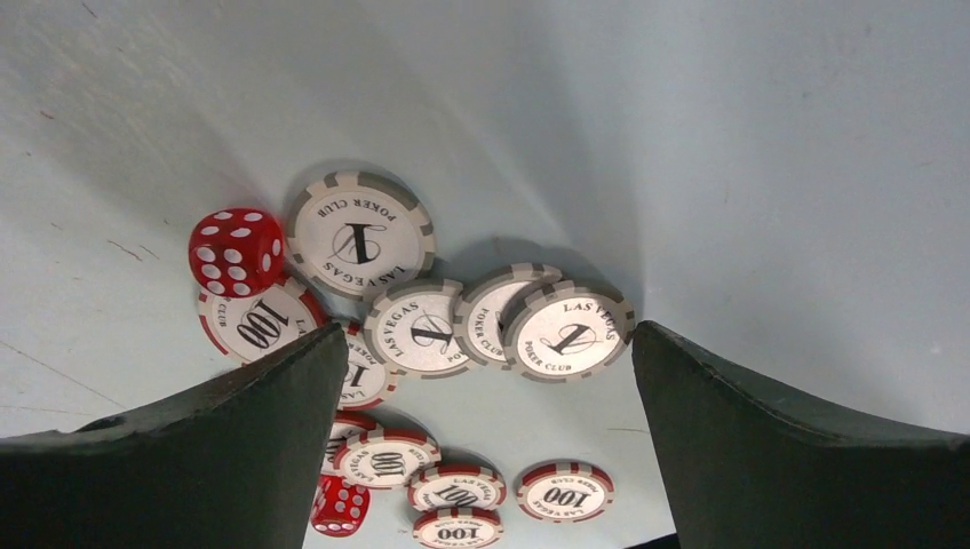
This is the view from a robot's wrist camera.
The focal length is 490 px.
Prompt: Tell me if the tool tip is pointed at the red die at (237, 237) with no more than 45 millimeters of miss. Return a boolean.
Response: false

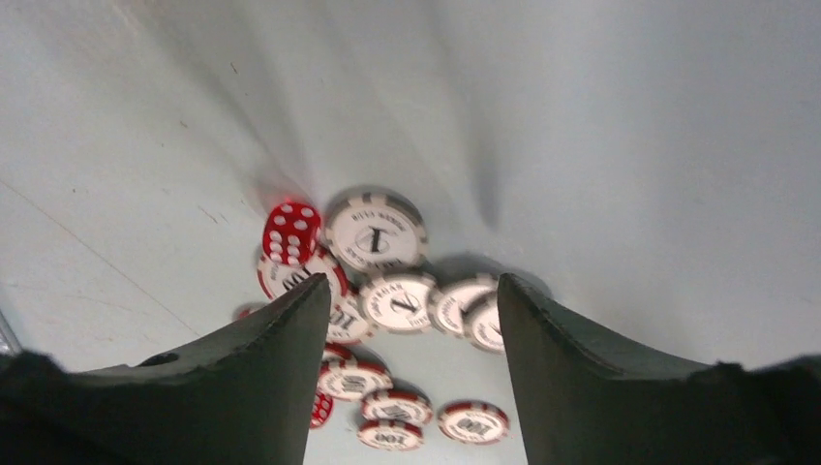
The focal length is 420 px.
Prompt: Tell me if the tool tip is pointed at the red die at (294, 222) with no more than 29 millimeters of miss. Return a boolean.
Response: false

